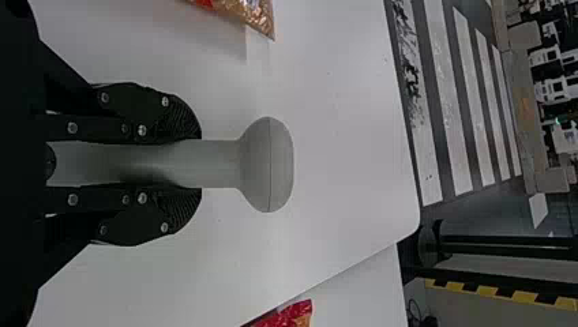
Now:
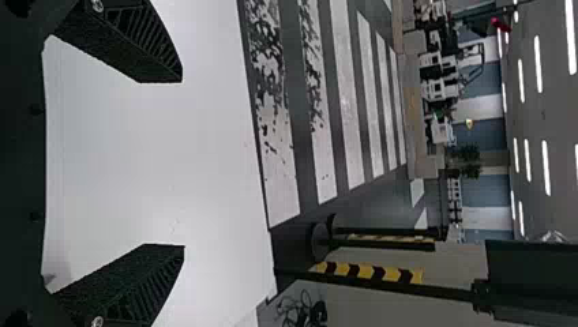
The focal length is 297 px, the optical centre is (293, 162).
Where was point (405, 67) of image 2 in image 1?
[512, 66]
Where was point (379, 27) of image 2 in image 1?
[479, 23]
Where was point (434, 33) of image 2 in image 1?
[548, 25]
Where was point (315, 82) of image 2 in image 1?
[413, 77]
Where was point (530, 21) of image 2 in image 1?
out of view
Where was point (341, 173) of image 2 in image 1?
[446, 178]
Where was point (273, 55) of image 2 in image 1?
hidden
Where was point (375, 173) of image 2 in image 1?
[485, 182]
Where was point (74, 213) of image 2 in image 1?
[253, 62]
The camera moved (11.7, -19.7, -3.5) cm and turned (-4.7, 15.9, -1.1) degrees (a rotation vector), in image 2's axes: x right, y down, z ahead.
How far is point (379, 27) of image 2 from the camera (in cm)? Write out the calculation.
Same point in image 1: (479, 23)
Lens distortion: small
With the camera's turn undone = (479, 23) rotated by (4.7, -15.9, 1.1) degrees = (386, 14)
Shift in y = 14 - 27 = -13 px
Pixels from centre = 14 - 162 = -148 px
Depth = (focal length · move down - pixels from centre · move ahead) / shift = (297 · (-19.7) - (-148) · (-3.5)) / (-13) = (-5850.9 - 518) / (-13) = -6368.9 / (-13) = 489.9 cm
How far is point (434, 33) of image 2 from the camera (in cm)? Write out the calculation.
Same point in image 1: (548, 25)
Lens distortion: small
With the camera's turn undone = (548, 25) rotated by (4.7, -15.9, 1.1) degrees = (438, 24)
Shift in y = 24 - 33 = -9 px, too small to triangulate
Estimated depth ≈ 794.1 cm
